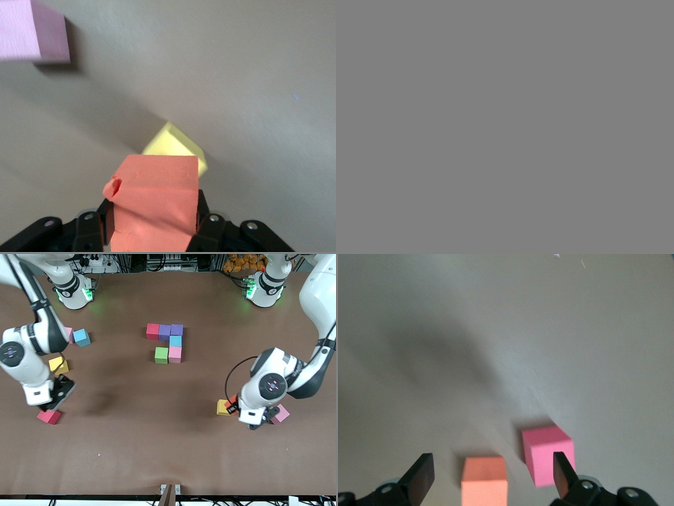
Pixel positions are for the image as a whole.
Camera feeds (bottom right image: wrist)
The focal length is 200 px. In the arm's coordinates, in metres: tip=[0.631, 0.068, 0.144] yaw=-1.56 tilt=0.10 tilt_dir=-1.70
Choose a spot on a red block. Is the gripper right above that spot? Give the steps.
Red block: pixel (545, 452)
Spot straight below the gripper: (489, 407)
Offset right in the picture ≈ 0.071 m
Offset up in the picture ≈ -0.049 m
Picture right, in the arm's axes = (cos(yaw), sin(yaw)) = (cos(-1.56), sin(-1.56)) = (0.011, -1.000)
Picture up, in the arm's axes = (-sin(yaw), cos(yaw)) = (1.000, 0.011)
Move = offset right * picture right + offset up * picture up = 0.071 * (0.011, -1.000) + (-0.049) * (1.000, 0.011) = (-0.048, -0.072) m
Target = tip + move = (0.631, 0.068) + (-0.048, -0.072) = (0.583, -0.004) m
Length of the move = sqrt((-0.048)^2 + (-0.072)^2) = 0.087 m
Lined up (within 0.02 m)? 0.087 >= 0.02, so no
